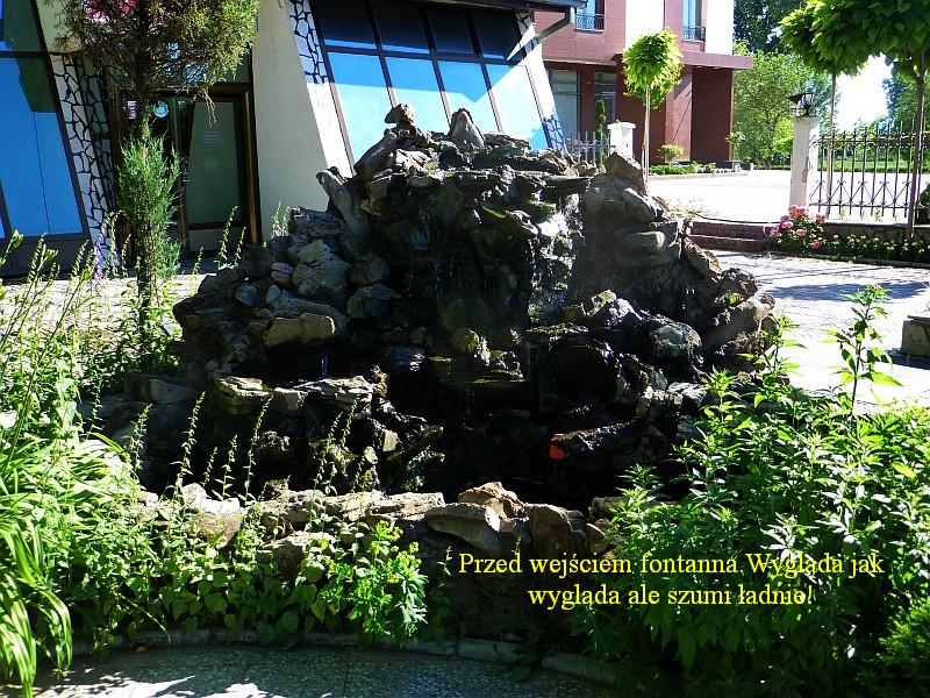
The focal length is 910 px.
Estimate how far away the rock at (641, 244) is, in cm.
525.0
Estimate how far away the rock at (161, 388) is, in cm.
465.0
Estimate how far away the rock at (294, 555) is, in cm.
315.0
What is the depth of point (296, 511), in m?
3.357
